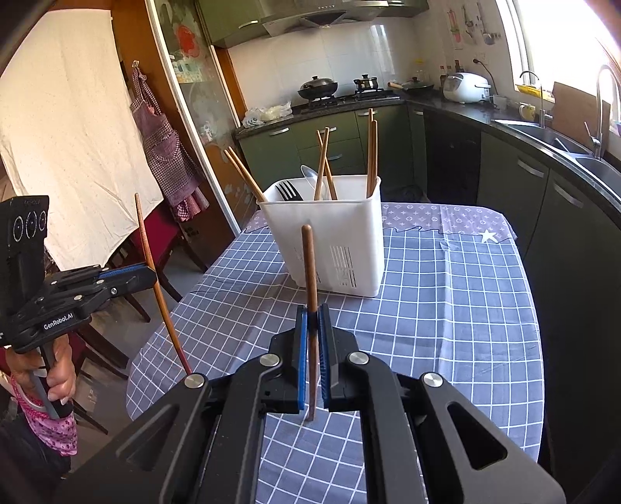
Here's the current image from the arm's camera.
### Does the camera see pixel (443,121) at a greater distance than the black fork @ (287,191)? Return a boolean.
True

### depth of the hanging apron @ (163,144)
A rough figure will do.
100 centimeters

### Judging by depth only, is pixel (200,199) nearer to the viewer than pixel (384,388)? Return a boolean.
False

